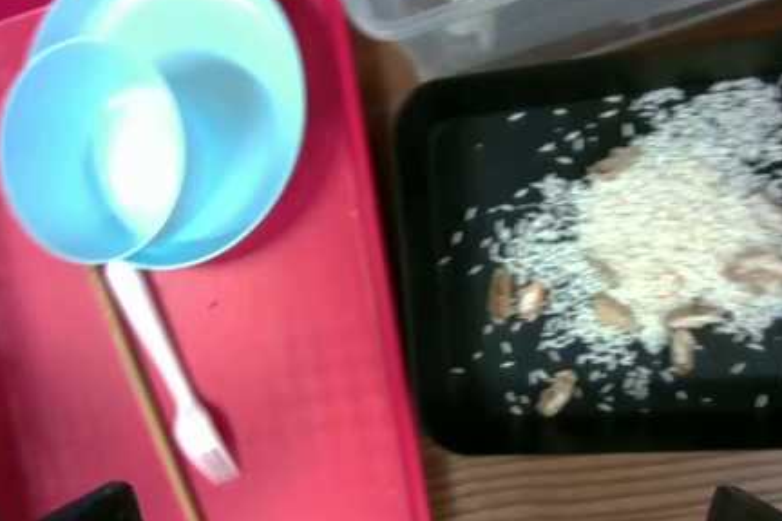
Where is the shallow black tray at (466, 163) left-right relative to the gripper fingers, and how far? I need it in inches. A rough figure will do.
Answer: 1in to the right
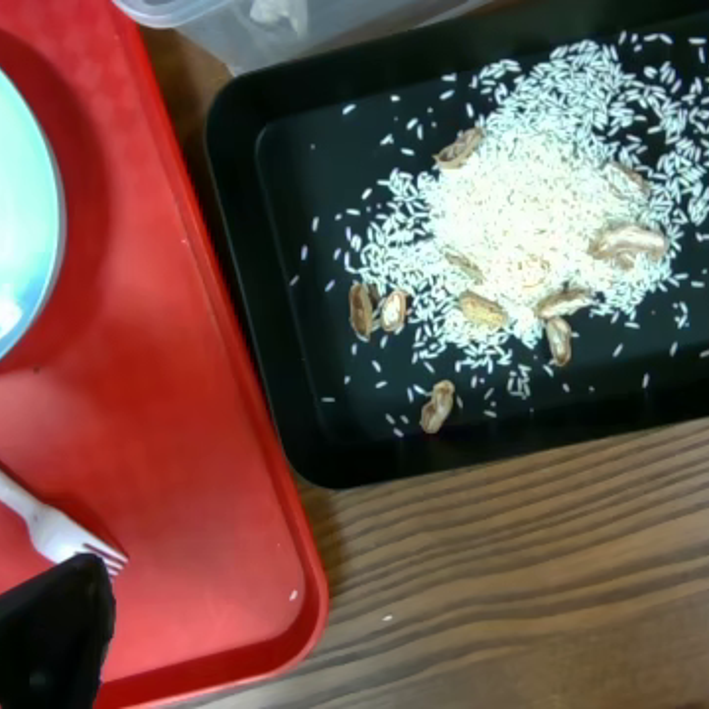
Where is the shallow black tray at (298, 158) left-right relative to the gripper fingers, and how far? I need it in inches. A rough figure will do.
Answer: 2in to the left
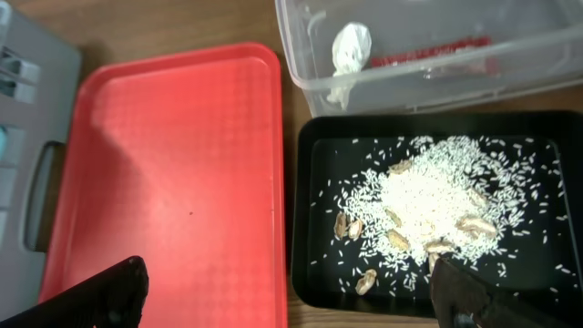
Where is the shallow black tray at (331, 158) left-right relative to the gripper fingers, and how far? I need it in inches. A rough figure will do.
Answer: 2in to the right
